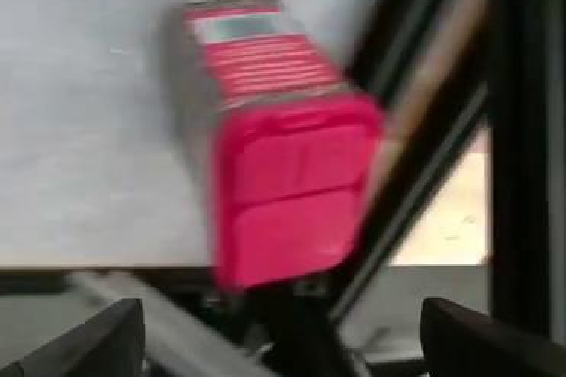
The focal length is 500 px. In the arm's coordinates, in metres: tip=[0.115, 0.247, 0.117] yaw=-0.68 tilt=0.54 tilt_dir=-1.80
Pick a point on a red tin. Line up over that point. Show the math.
Red tin: at (270, 127)
Spot straight below the gripper: (236, 180)
Error right in the image: about 0.011 m
Error up in the image: about 0.014 m
Image right, in the arm's axes = (cos(yaw), sin(yaw)) = (cos(-0.68), sin(-0.68)) = (0.778, -0.629)
Image up, in the arm's axes = (-sin(yaw), cos(yaw)) = (0.629, 0.778)
Move = error right * image right + error up * image up = 0.011 * (0.778, -0.629) + 0.014 * (0.629, 0.778) = (0.017, 0.004) m
Target = tip + move = (0.115, 0.247) + (0.017, 0.004) = (0.132, 0.251) m
Length of the move = sqrt(0.017^2 + 0.004^2) = 0.017 m
Already lined up (within 0.02 m)? 0.017 < 0.02, so yes
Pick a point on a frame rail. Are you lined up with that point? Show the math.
Frame rail: at (537, 139)
Spot straight below the gripper: (236, 180)
Error right in the image: about 0.094 m
Error up in the image: about 0.000 m
Image right, in the arm's axes = (cos(yaw), sin(yaw)) = (cos(-0.68), sin(-0.68)) = (0.778, -0.629)
Image up, in the arm's axes = (-sin(yaw), cos(yaw)) = (0.629, 0.778)
Move = error right * image right + error up * image up = 0.094 * (0.778, -0.629) + 0.000 * (0.629, 0.778) = (0.073, -0.059) m
Target = tip + move = (0.115, 0.247) + (0.073, -0.059) = (0.188, 0.188) m
Length of the move = sqrt(0.073^2 + (-0.059)^2) = 0.094 m
Lined up (within 0.02 m)? 0.094 >= 0.02, so no
